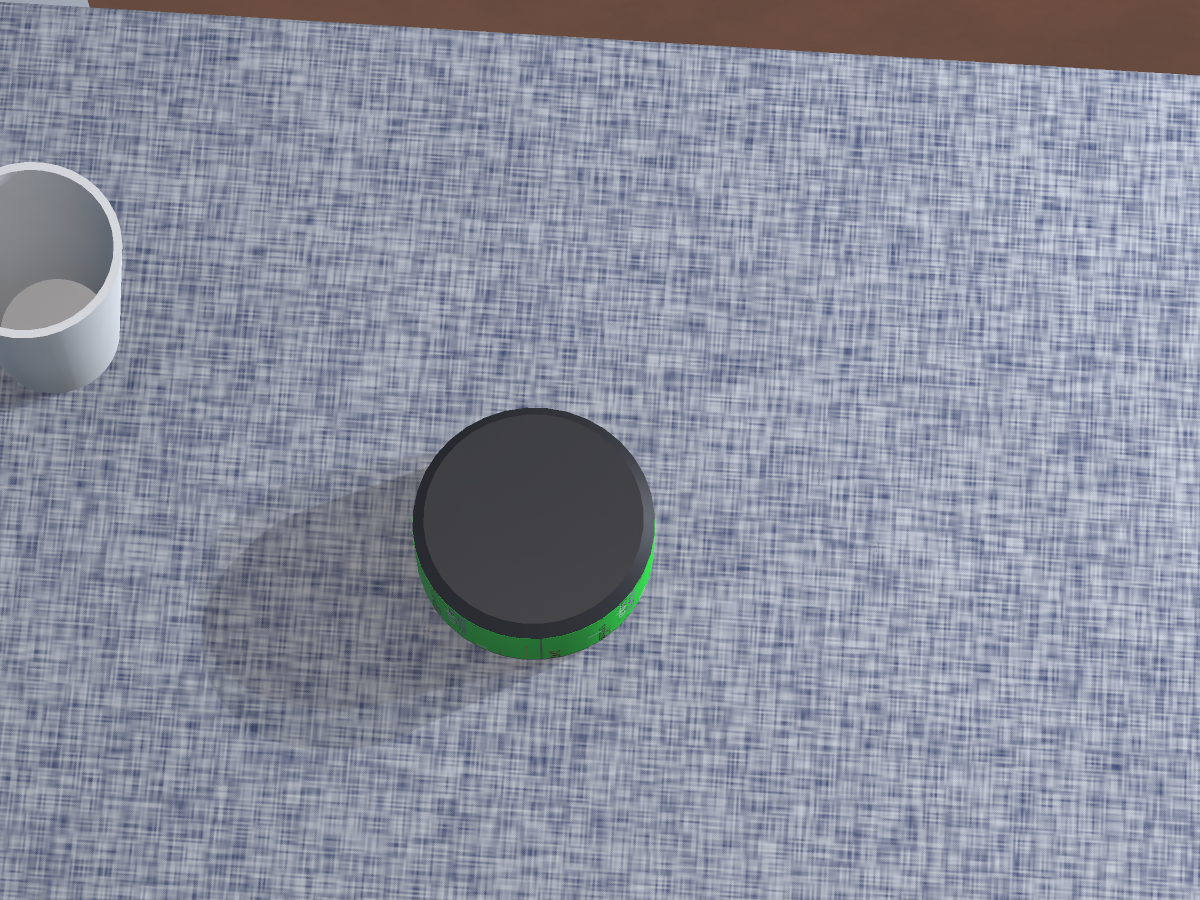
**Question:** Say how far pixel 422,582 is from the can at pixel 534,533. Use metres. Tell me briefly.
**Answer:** Just about 0.05 metres.

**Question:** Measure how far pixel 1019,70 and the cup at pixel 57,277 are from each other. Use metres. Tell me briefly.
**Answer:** My estimate is 0.36 metres.

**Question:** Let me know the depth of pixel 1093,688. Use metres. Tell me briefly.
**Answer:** 1.46 metres, roughly.

